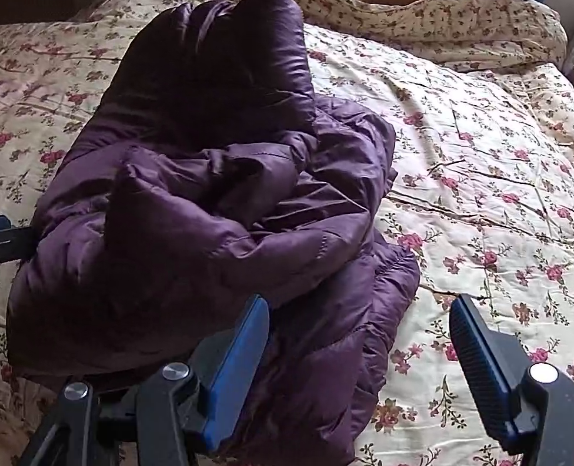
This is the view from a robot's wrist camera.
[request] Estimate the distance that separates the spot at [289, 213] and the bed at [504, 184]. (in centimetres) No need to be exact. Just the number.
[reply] 38
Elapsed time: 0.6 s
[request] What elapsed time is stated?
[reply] The stated elapsed time is 0.6 s.
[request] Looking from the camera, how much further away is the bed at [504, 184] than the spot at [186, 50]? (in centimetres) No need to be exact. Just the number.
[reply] 20
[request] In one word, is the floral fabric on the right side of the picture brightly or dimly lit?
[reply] Brightly
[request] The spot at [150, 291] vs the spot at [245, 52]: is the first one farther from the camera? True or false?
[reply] false
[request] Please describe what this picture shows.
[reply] The picture shows a crumpled purple padded garment or cover lying on a floral-patterned fabric, with dark gripper parts bearing blue pads visible near the edges.
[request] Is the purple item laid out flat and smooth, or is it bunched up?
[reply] The purple item is bunched up and loosely folded over itself.
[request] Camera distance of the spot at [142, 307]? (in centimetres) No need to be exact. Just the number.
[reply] 14
